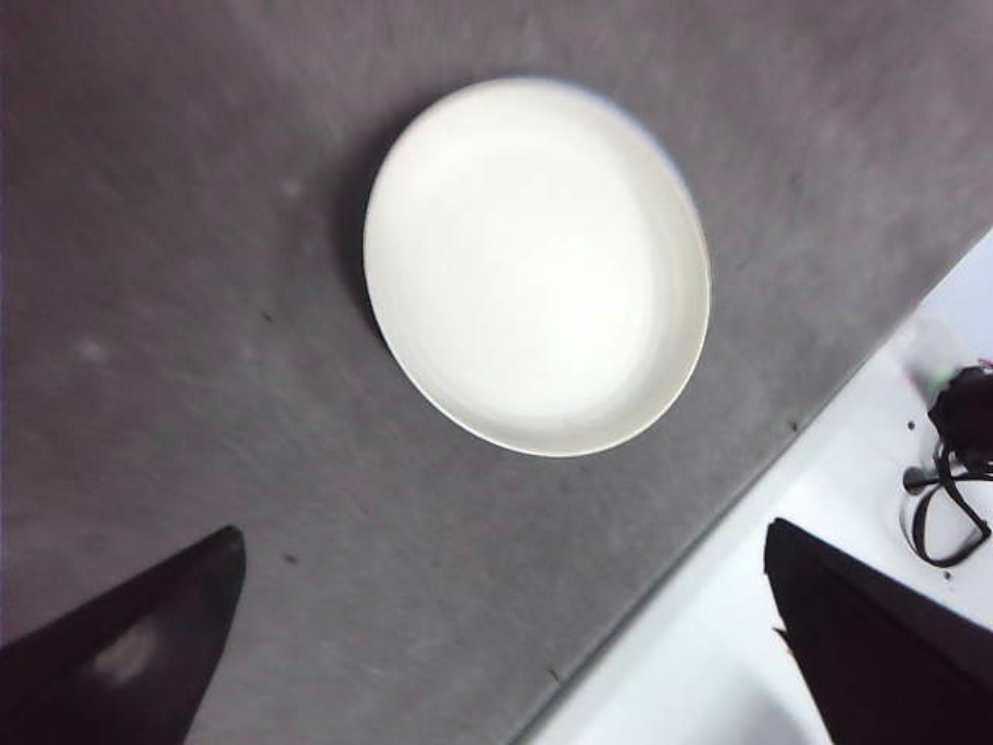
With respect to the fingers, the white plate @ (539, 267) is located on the right.
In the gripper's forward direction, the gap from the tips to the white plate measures 29.0 centimetres.
